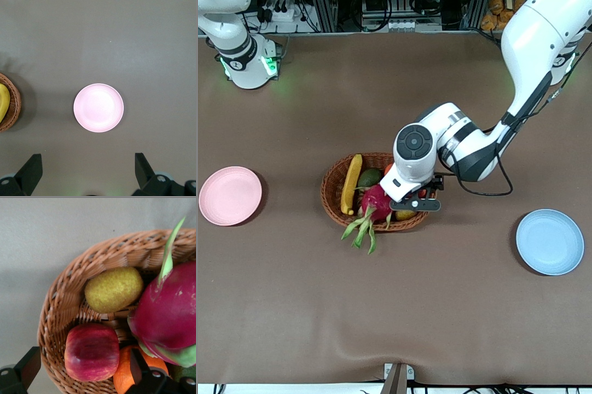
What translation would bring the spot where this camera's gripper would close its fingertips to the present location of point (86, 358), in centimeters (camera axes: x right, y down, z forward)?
(0.0, 0.2, 0.4)

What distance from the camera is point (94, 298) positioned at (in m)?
0.173

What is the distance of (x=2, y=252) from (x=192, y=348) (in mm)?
255

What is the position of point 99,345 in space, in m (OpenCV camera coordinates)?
(0.002, 0.055, 0.173)

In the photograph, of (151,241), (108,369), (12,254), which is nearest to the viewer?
(151,241)

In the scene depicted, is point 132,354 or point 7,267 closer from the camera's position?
point 132,354

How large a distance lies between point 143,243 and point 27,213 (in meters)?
0.161

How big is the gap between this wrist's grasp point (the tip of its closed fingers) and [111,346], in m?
0.032

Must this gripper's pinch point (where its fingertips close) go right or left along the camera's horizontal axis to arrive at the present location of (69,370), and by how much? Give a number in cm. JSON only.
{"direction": "left", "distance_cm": 2.0}

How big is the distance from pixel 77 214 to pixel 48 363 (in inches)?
7.66

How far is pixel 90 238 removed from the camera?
0.215m

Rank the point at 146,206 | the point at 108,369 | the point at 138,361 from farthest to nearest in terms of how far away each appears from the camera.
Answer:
1. the point at 146,206
2. the point at 108,369
3. the point at 138,361

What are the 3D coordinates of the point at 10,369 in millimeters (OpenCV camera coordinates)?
(-61, 51, 108)

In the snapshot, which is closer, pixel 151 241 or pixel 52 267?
pixel 151 241

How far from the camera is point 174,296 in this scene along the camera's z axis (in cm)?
13.2

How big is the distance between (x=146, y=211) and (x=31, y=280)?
0.184 m

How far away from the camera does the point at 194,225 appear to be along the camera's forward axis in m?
0.206

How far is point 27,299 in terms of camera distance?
0.791 ft

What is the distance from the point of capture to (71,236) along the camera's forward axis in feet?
0.705

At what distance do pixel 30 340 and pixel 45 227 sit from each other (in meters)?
0.179

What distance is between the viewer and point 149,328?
0.153 meters

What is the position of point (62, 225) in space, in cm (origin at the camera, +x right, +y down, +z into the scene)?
(-4.8, -9.5, 21.2)

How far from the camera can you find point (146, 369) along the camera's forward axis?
0.115 m

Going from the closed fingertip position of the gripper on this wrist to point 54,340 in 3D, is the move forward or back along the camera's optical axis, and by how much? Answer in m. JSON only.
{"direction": "forward", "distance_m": 0.031}

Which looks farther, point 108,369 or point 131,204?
point 131,204

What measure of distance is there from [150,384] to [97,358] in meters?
0.083

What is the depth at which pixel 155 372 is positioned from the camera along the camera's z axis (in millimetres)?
107
